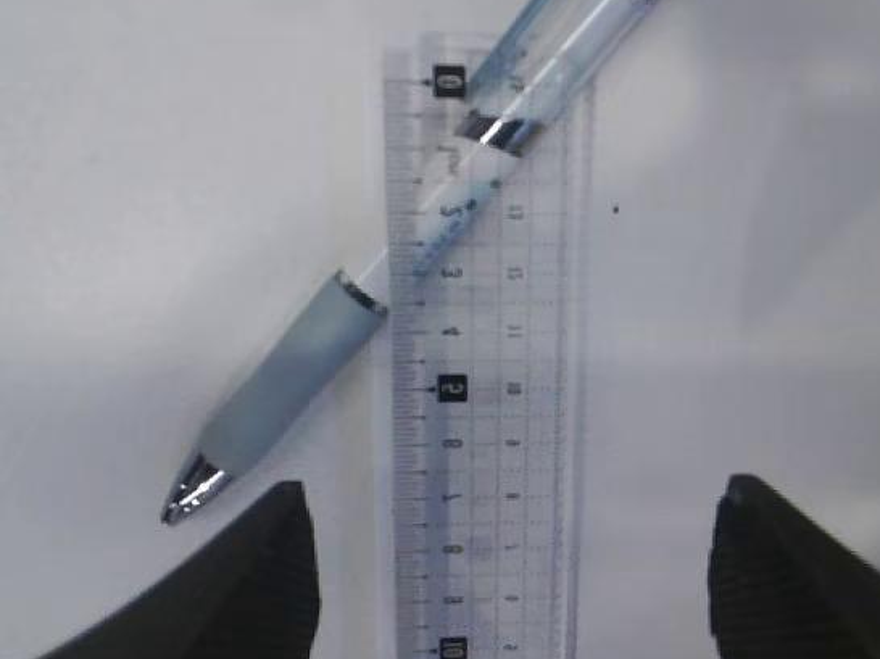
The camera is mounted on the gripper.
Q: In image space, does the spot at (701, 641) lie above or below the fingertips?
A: The spot at (701, 641) appears below the fingertips in the picture.
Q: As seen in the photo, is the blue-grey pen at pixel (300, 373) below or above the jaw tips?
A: The blue-grey pen at pixel (300, 373) appears above the jaw tips in the photo.
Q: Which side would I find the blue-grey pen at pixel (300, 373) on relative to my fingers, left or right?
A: Left, as far as I can tell.
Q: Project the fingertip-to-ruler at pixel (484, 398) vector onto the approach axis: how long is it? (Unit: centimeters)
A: The ruler at pixel (484, 398) is 2.3 centimeters ahead.
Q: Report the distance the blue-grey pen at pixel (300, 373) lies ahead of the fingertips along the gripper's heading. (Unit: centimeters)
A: 2.2 centimeters ahead.
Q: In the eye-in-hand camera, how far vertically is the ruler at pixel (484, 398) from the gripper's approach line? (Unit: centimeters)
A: That's 0.5 centimeters up, gripper frame.
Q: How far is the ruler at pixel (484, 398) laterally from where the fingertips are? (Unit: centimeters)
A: It comes to 0.4 centimeters to the left.
